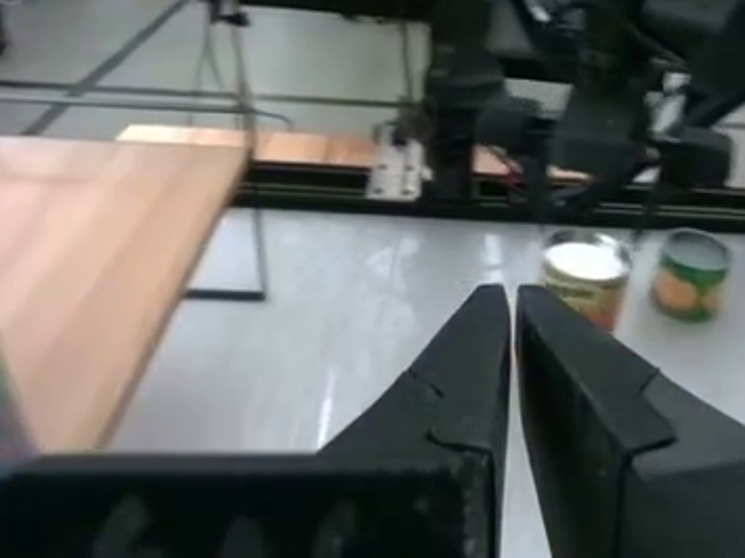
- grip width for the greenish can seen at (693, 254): 54 millimeters
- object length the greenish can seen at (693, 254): 82 millimeters
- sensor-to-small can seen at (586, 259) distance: 514 millimeters
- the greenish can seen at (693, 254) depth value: 597 millimeters
